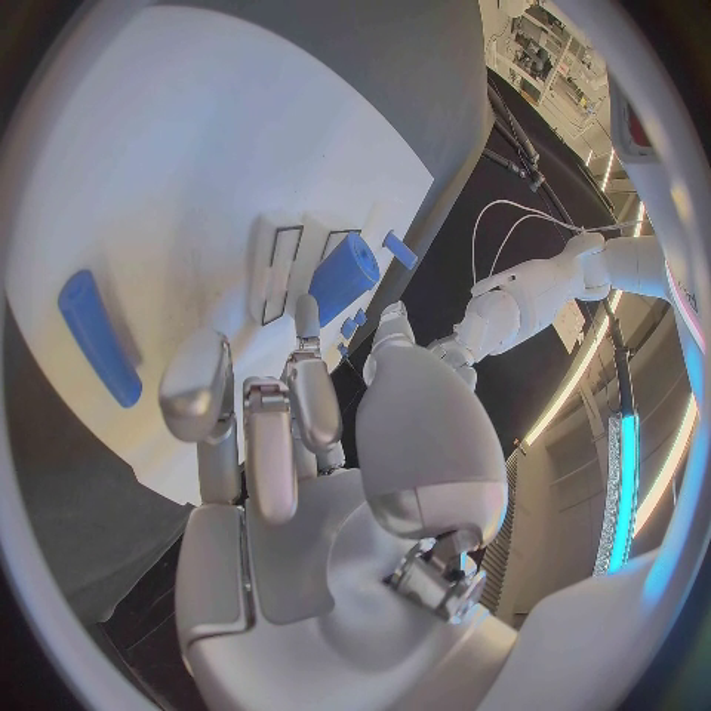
Q: What distance is pixel x=525, y=376 from the camera at? Measure in centimetres.
A: 79.1 cm
Q: Does the gap between the lens and pixel x=190, y=302 exceed 20 cm?
A: no
Q: Which one is more distant from the lens: pixel x=240, y=335 or pixel x=252, y=214?
A: pixel x=240, y=335
Q: Length of the straight line joining pixel x=252, y=214 and pixel x=359, y=142? Measure in centimetres.
A: 7.6 cm
Q: Camera-to-pixel x=277, y=214 range? Measure in centimetres.
A: 8.9 cm
